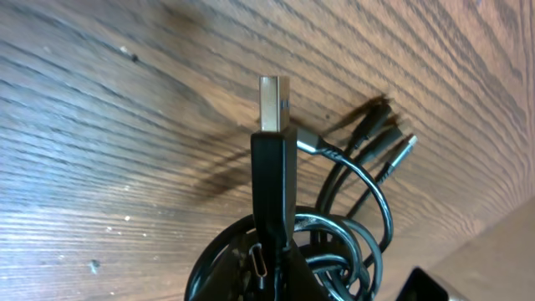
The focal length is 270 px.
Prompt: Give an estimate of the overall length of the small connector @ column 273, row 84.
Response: 0.6 inches

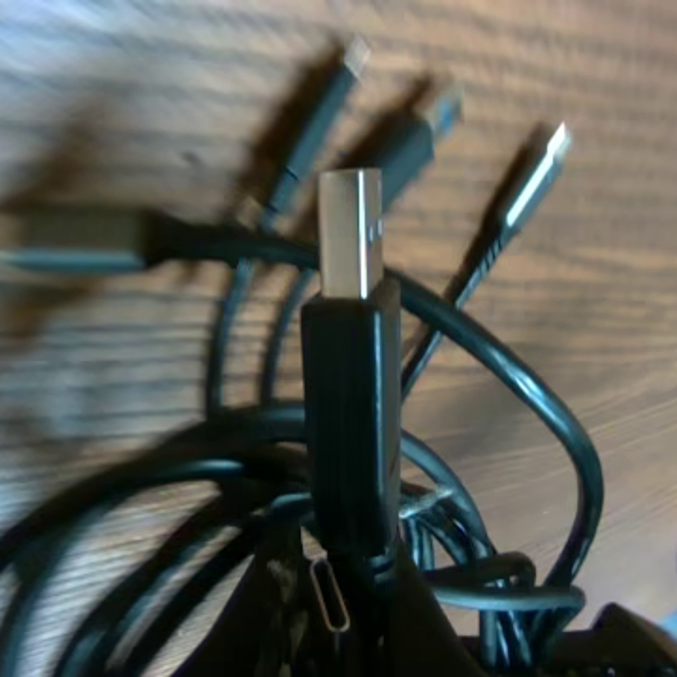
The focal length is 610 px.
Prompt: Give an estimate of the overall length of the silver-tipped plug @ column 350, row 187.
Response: 0.6 inches

